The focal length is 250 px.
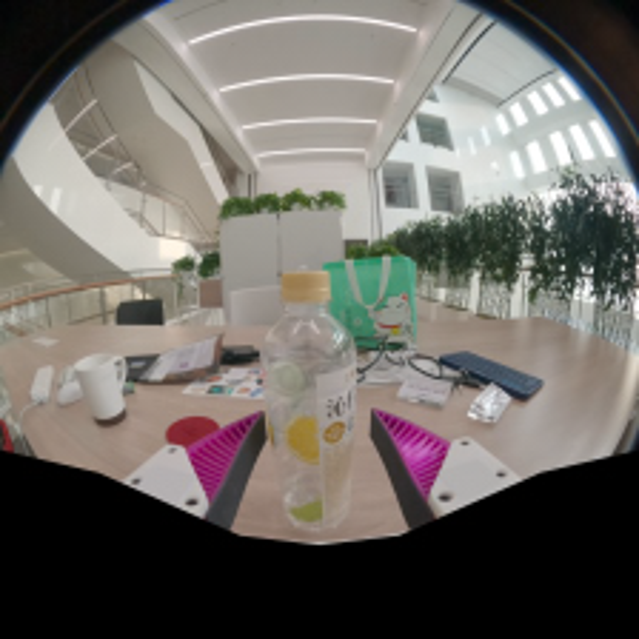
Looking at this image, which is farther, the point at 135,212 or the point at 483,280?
the point at 135,212

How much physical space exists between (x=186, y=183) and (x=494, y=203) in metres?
6.689

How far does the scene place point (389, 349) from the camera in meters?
0.617

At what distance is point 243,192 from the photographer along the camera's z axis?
26.593ft

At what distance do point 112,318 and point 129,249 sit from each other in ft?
4.256

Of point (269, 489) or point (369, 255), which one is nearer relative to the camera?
point (269, 489)

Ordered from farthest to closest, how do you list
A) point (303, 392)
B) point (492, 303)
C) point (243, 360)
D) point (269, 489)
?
point (492, 303) > point (243, 360) > point (269, 489) > point (303, 392)

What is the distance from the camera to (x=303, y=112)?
5336 millimetres

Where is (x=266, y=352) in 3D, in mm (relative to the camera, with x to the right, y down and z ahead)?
(-33, 21, 150)

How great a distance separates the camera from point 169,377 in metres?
0.475

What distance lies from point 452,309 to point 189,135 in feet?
22.928

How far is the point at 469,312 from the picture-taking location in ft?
10.147

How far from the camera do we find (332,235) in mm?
2974

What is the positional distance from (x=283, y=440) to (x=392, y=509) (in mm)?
149

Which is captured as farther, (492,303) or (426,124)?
(426,124)

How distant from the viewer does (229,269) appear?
10.013ft

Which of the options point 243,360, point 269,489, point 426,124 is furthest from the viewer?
point 426,124

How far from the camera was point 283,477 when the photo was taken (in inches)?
6.13

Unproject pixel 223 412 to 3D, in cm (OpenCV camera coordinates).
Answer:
(-16.1, 15.8, 37.8)

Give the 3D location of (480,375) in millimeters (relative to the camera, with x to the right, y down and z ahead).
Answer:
(342, 121, 440)

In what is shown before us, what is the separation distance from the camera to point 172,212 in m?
5.001

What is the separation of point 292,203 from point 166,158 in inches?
164.71

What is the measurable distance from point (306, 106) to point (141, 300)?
6.885 metres
